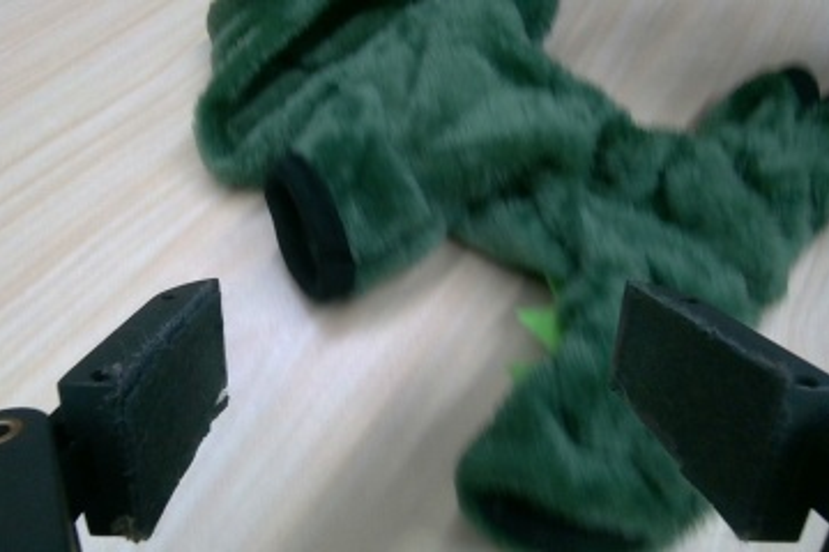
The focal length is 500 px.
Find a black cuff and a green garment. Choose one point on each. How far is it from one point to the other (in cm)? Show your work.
Black cuff: at (312, 231), depth ≈ 15.7 cm
Green garment: at (533, 150), depth ≈ 16.9 cm
Difference across the image ≈ 7.8 cm
Depth difference = 16.9 - 15.7 = 1.2 cm
Total distance = √(difference across the image² + depth difference²) = √(7.8² + 1.2²) = 7.9 cm
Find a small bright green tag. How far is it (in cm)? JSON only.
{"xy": [542, 323], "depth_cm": 17.3}
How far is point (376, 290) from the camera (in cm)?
18.3
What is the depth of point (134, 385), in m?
0.06
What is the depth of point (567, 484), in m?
0.13
